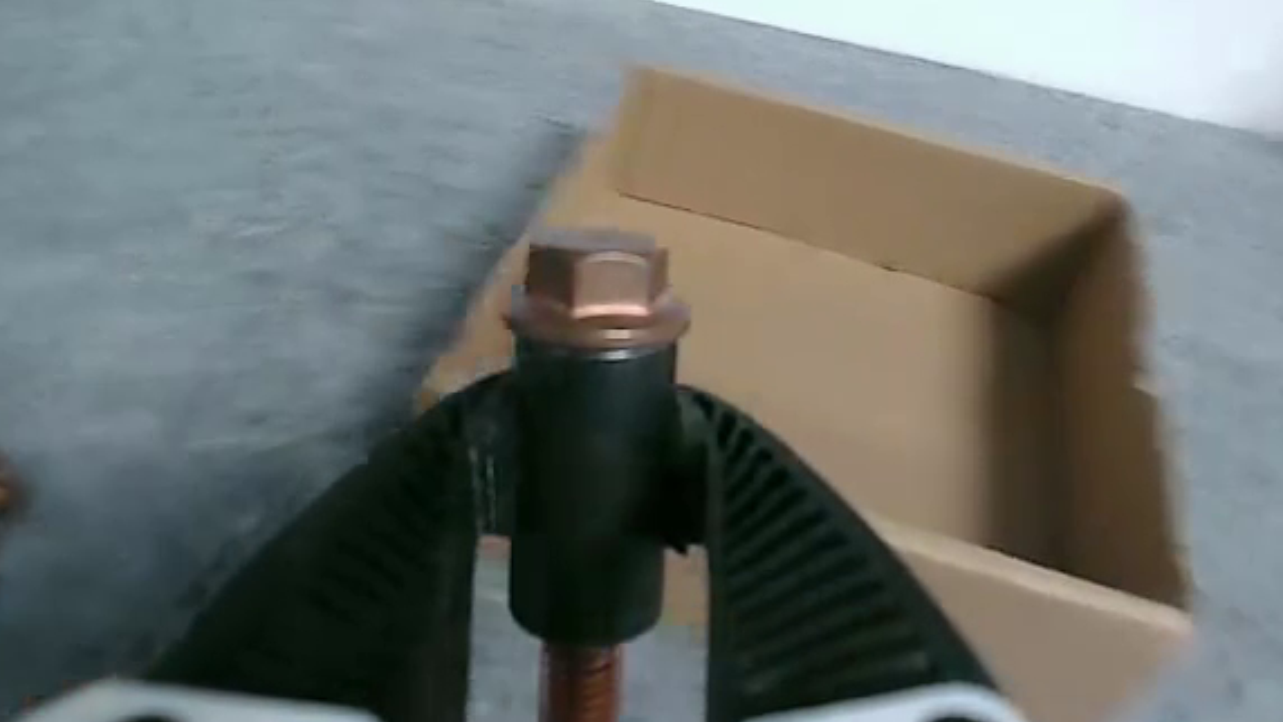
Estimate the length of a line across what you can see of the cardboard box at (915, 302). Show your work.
Actual size ≈ 18.4 cm
Endpoints: (687, 76), (1185, 571)
Size in the image = √((1185 - 687)² + (571 - 76)²) = 702 px
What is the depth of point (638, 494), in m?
0.113
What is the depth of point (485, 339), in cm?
21.5
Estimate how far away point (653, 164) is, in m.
0.329
